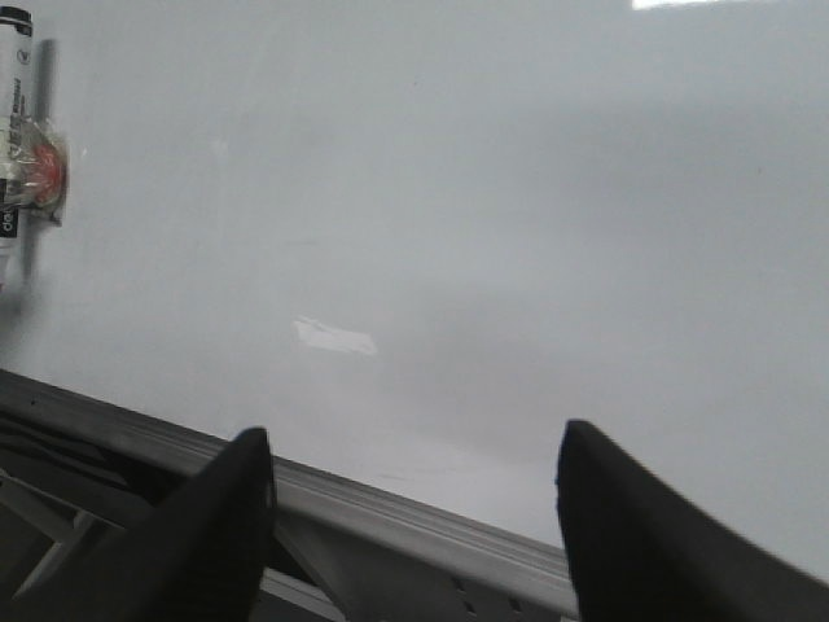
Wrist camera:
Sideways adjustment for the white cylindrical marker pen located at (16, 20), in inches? Roughly 7.8 in to the left for the white cylindrical marker pen located at (16, 20).
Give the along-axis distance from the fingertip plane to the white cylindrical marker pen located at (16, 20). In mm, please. I'd say 249 mm.
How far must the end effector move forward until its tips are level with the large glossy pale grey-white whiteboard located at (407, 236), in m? 0.137 m more.
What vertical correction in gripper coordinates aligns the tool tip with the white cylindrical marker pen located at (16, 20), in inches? The up/down move of the end effector in its own frame that lines it up with the white cylindrical marker pen located at (16, 20) is 3.5 in up.
